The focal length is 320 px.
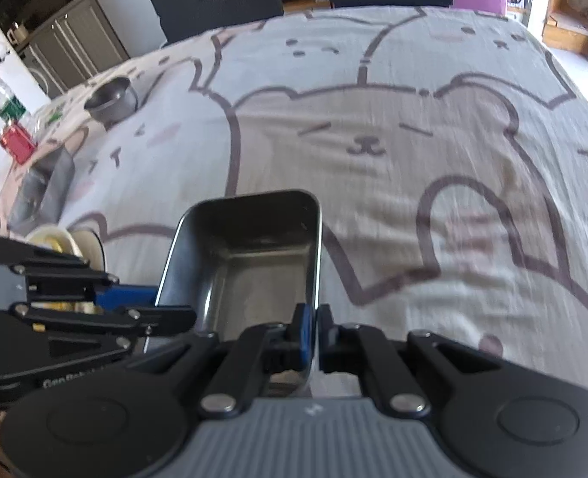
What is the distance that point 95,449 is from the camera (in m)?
0.039

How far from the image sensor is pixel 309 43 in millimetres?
410

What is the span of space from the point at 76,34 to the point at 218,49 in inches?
96.00

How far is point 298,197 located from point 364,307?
95 mm

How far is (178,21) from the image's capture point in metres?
0.792

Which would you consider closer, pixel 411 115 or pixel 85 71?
pixel 411 115

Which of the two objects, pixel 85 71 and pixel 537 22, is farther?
pixel 85 71

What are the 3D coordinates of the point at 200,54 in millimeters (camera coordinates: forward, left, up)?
(470, 165, 318)

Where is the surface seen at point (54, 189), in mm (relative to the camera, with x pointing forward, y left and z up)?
(343, 331, 66)

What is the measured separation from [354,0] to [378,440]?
1080 millimetres

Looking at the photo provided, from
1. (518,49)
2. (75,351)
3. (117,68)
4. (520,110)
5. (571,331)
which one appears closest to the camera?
(75,351)

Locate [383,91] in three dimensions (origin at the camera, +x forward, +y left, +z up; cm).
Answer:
(32.6, -10.0, 16.9)

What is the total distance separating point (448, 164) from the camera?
26.1 cm

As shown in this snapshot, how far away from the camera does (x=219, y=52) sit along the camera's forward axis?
1.497ft

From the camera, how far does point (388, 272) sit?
0.754 feet

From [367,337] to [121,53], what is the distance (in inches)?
109.41

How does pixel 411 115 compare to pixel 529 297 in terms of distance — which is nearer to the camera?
pixel 529 297

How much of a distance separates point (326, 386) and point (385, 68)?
0.357m

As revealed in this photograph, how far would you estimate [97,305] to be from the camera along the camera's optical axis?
0.538ft

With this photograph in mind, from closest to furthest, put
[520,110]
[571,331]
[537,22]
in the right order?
[571,331], [520,110], [537,22]

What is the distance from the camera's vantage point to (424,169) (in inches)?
10.42

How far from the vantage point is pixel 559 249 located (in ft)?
0.651

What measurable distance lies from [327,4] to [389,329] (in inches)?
82.01
